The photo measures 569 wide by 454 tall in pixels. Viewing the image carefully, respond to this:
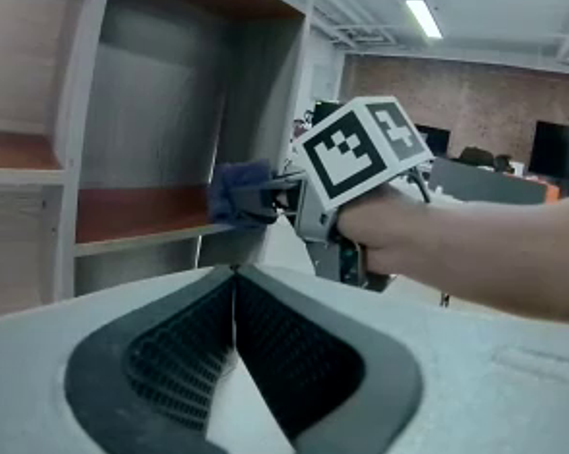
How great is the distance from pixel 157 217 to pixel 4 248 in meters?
0.199

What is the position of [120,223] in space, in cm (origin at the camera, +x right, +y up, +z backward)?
(-16.0, -0.4, -26.9)

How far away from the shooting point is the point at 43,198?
0.248 metres

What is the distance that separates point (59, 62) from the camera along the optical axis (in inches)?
7.69

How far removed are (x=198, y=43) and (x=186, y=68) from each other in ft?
0.140

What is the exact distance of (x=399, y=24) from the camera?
11.978 ft

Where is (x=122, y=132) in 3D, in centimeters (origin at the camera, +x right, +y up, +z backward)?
(-20.6, 11.1, -32.3)

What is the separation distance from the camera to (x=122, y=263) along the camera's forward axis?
41.7 centimetres

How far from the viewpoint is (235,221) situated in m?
0.340

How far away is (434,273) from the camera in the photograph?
23.5cm

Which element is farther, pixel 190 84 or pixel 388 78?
pixel 388 78

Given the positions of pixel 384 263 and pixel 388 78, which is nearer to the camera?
pixel 384 263

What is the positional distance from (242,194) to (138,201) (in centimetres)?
13.1

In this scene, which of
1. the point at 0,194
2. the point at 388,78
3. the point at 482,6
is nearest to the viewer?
the point at 0,194

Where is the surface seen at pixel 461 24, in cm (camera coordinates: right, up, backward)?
(269.3, 264.0, -325.2)

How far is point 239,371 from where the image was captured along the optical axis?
503mm

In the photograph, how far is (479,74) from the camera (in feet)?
12.912

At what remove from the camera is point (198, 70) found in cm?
36.5

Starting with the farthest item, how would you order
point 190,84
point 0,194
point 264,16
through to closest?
point 190,84, point 264,16, point 0,194

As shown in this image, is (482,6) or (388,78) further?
(388,78)

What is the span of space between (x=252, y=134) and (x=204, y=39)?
6.29 inches

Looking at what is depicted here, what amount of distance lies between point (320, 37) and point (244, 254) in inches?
197.30

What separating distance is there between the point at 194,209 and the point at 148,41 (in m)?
0.227
